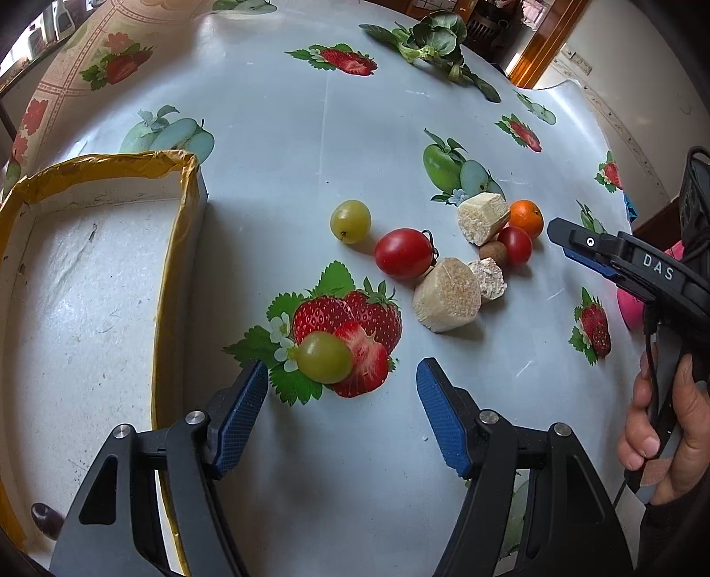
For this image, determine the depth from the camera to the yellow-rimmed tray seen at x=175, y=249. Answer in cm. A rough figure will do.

About 10cm

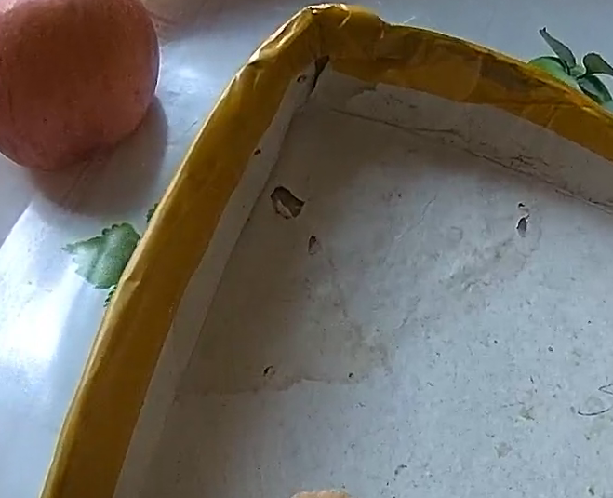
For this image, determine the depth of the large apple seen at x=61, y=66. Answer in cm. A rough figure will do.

About 16cm

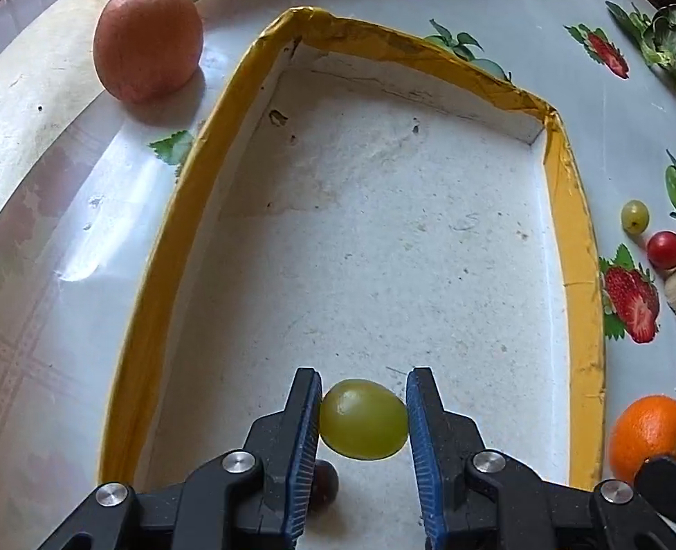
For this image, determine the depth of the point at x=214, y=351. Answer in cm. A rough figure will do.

About 17cm

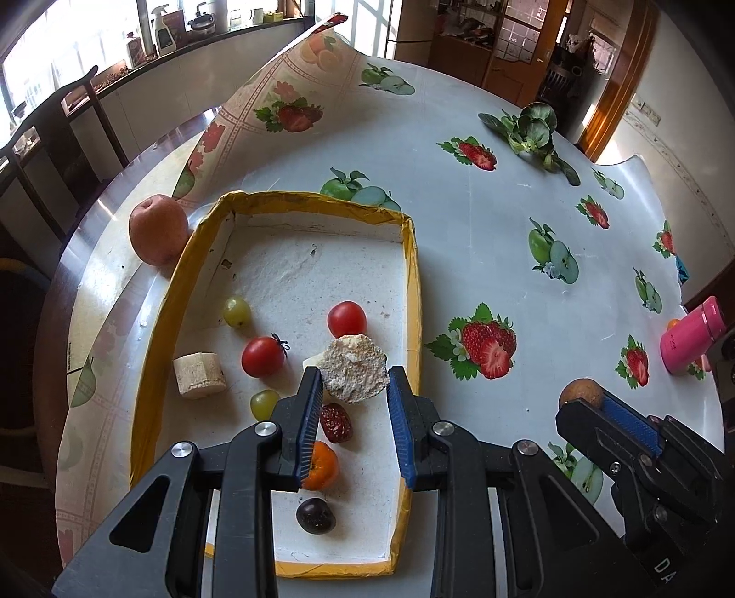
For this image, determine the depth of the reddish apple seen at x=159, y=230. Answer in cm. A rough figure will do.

About 22cm

